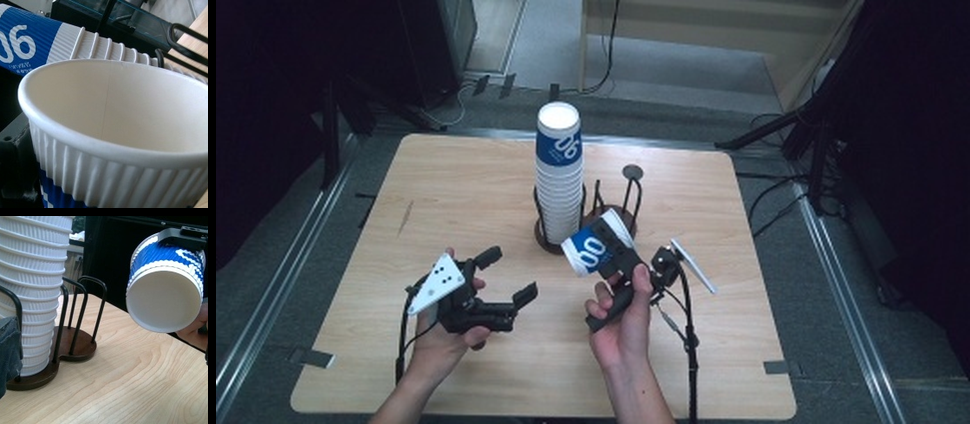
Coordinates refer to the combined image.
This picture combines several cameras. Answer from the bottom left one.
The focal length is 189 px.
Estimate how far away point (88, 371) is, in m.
0.31
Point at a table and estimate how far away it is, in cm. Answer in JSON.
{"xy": [136, 381], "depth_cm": 31.6}
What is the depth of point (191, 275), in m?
0.13
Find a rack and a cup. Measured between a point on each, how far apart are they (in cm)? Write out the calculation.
Rack: pixel (75, 333), depth: about 30.5 cm
Cup: pixel (165, 285), depth: about 13.5 cm
Difference in the image plane: about 9.3 cm
Depth difference = 30.5 - 13.5 = 17.0 cm
Straight-line distance = sqrt(difference in the image plane^2 + depth difference^2) = sqrt(9.3^2 + 17.0^2) = 19.4 cm
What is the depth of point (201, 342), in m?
0.19
